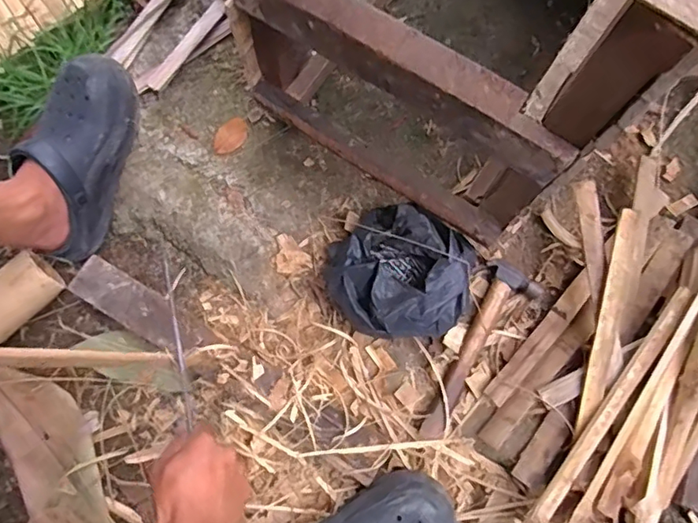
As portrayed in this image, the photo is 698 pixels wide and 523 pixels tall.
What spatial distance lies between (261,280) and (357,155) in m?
0.21

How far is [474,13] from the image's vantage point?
0.82m

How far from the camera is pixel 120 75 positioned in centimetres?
65.3

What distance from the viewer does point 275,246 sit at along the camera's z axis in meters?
0.71

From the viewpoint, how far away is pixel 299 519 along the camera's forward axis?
65.8 cm

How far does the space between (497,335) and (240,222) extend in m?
0.38

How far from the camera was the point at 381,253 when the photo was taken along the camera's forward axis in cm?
68.1

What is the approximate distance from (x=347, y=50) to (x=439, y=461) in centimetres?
49.0

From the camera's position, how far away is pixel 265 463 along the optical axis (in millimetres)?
663

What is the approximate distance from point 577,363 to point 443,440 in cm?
19.1

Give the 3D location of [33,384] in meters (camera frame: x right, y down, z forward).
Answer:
(-0.415, 0.162, 0.694)

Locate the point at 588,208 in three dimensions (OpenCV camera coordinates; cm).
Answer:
(28.9, -6.4, 63.6)

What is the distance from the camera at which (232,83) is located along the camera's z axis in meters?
0.77

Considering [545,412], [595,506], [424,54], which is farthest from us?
[545,412]

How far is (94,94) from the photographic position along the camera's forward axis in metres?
0.65

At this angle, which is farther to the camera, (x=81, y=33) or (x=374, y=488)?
(x=81, y=33)

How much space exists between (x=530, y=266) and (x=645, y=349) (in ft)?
0.56

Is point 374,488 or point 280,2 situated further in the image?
point 374,488

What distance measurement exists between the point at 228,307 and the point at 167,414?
0.527 ft

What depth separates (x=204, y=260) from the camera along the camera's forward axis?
0.73 metres

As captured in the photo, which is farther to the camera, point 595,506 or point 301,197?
point 301,197

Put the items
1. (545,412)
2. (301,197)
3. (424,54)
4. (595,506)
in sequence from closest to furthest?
(424,54), (595,506), (545,412), (301,197)

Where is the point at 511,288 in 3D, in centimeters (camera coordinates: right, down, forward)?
(21.1, 3.5, 68.6)
